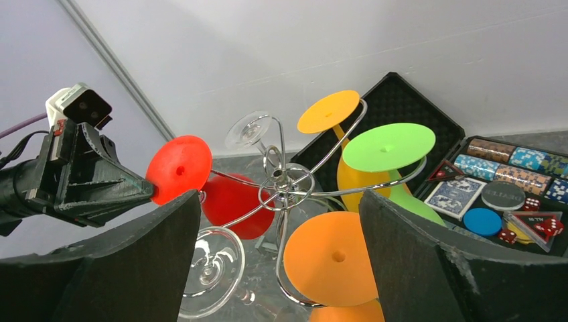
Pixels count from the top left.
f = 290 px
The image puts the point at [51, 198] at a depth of 265 mm.
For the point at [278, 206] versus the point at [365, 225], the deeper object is the point at [278, 206].
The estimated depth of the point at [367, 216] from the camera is 136 mm.
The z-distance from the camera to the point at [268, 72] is 759 mm.
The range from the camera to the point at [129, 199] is 274 mm.
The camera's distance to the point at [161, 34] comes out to 787 mm.
